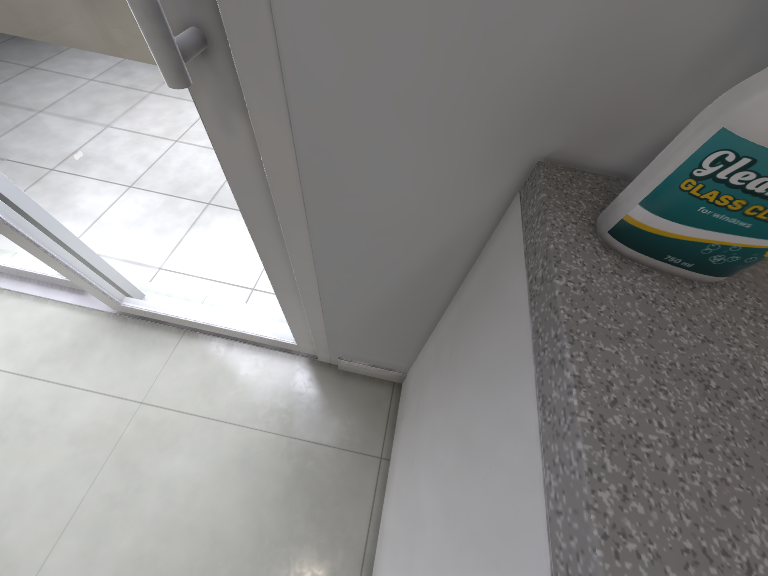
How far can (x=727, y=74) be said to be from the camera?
0.23m

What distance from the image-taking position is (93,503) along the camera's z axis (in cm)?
81.5

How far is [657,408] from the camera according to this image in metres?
0.18

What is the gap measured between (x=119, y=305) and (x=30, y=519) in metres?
0.61

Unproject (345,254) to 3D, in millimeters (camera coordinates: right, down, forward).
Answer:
(-67, -58, 512)

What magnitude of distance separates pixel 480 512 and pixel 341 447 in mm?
785

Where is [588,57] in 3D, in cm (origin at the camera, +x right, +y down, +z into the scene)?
(16.3, -18.4, 23.4)

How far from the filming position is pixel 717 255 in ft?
0.69

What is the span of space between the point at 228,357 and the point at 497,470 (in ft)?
3.44

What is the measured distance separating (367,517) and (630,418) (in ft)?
3.04

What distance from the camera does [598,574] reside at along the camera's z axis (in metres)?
0.14

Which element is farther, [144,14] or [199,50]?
[199,50]

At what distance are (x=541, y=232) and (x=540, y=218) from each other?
0.02 metres

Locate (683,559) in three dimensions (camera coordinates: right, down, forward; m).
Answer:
(0.144, 0.131, 0.141)

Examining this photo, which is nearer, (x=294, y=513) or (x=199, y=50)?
(x=199, y=50)

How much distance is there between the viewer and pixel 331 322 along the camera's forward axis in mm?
768

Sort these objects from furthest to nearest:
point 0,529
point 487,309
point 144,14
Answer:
point 0,529 → point 487,309 → point 144,14

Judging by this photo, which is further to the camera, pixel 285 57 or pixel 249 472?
pixel 249 472

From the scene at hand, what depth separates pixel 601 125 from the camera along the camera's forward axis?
0.27 m

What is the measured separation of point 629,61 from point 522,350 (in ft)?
0.80

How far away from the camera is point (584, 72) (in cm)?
24.2

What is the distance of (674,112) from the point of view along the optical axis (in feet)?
0.83

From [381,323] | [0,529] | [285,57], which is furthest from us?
[0,529]
